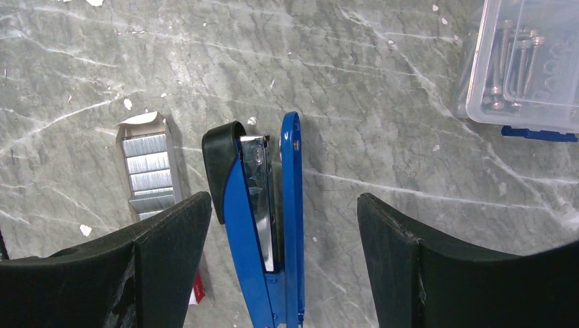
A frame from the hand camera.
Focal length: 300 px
> Compute the depth of the blue stapler at (x=238, y=212) in camera coordinates.
19.4 cm or so.
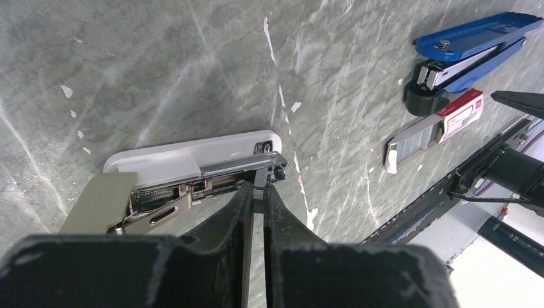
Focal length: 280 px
> Compute the depth of the white stapler at (x=192, y=157) in camera coordinates.
15.1 cm or so.
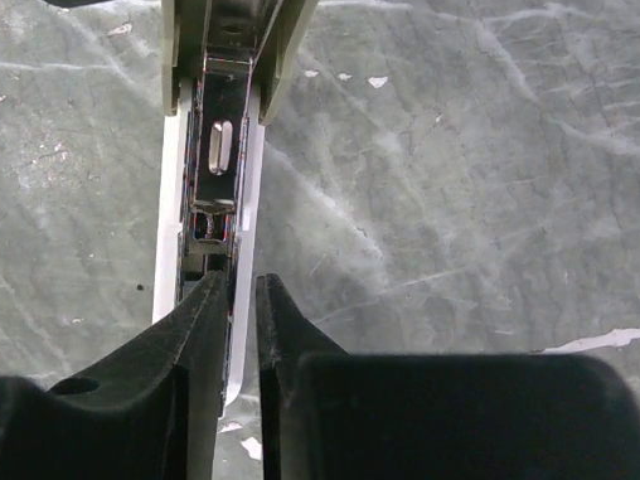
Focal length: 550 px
> Compute the depth of point (x=577, y=159) in camera coordinates.
18.1 cm or so.
